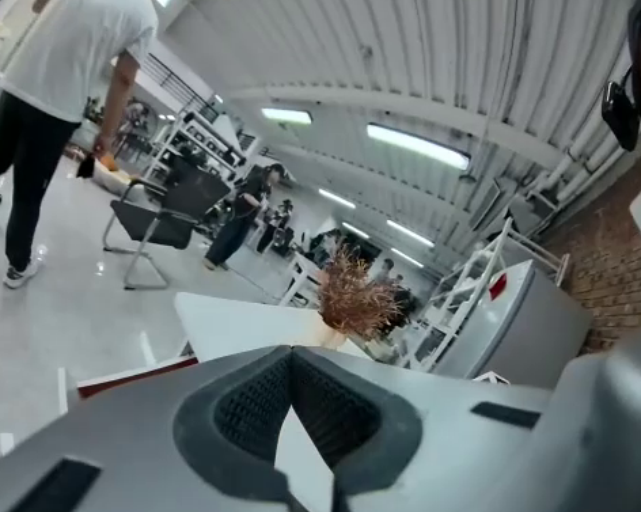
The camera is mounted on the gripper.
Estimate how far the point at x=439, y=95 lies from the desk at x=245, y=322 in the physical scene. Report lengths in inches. 100.3 inches
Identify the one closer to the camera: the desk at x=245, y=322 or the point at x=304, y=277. the desk at x=245, y=322
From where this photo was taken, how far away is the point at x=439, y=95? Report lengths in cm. 163.8 centimeters
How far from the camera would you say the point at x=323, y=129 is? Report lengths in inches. 135.2 inches
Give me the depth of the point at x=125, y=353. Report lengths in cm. 69.1 centimeters
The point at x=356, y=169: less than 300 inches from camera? yes
